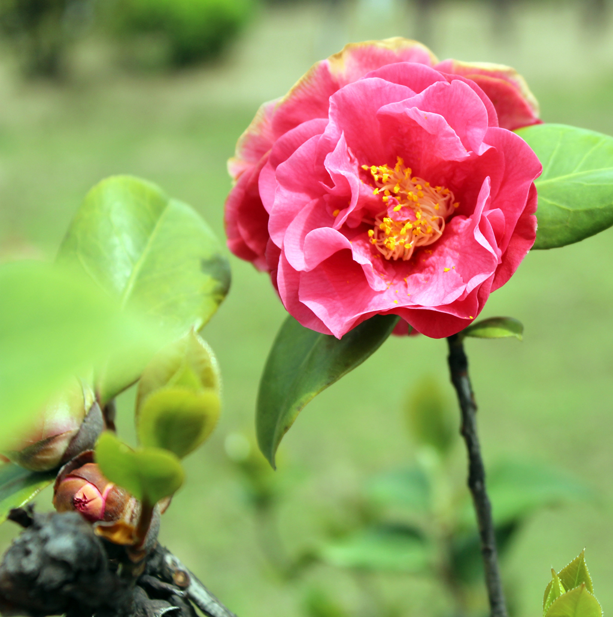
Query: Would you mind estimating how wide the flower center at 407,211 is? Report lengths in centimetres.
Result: 2.7 centimetres.
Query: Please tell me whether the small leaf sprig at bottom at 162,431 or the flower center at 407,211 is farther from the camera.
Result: The flower center.
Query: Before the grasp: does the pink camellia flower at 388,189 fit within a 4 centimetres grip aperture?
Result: No.
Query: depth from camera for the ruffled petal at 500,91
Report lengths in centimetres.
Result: 29.7 centimetres.
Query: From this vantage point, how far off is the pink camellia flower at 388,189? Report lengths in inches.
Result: 11.9 inches.
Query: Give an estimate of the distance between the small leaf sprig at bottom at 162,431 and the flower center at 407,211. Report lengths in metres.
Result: 0.103 metres.
